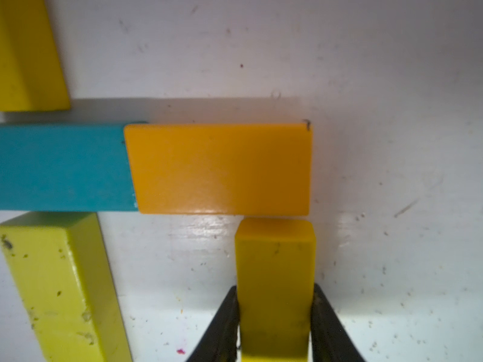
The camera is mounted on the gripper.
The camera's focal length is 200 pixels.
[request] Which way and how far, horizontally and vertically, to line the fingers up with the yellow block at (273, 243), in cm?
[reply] Right: 0 cm and up: 4 cm.
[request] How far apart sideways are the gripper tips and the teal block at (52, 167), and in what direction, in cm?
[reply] Left: 7 cm.
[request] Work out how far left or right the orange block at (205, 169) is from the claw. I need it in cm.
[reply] Left: 2 cm.
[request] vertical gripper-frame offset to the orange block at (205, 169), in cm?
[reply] Up: 6 cm.
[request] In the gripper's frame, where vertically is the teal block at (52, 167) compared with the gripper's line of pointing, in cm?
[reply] Up: 6 cm.
